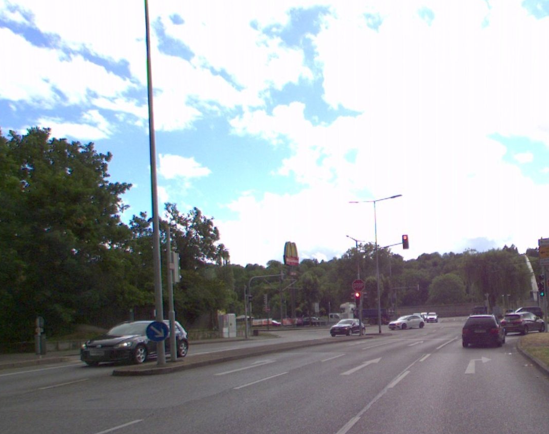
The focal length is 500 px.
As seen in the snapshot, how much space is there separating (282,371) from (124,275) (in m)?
23.6

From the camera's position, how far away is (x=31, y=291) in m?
33.8

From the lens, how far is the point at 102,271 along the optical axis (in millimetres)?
33871

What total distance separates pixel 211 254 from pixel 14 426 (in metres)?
34.9

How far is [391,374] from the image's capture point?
1121cm

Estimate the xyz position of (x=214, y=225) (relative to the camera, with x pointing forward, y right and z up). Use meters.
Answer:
(42.67, -4.09, -0.89)

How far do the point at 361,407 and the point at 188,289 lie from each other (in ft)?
104

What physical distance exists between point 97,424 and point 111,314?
88.4 ft

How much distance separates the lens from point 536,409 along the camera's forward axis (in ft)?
20.5

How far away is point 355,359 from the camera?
15905mm

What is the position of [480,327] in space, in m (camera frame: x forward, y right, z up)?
(19.43, 8.67, -4.52)

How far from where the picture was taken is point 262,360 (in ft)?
56.0

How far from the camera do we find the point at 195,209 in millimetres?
43947

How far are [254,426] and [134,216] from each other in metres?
59.4

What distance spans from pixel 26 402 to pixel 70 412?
2130 millimetres

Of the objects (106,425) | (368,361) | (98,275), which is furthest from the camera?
(98,275)

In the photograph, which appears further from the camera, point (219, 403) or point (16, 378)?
point (16, 378)

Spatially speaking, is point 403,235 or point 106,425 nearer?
point 106,425

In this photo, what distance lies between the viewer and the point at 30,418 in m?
8.76

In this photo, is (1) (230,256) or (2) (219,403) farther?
(1) (230,256)

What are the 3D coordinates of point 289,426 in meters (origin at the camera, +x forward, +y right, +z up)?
(6.65, 0.19, -2.79)

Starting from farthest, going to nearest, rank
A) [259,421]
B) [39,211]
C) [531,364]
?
[39,211] > [531,364] > [259,421]

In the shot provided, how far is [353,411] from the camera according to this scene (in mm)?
7249
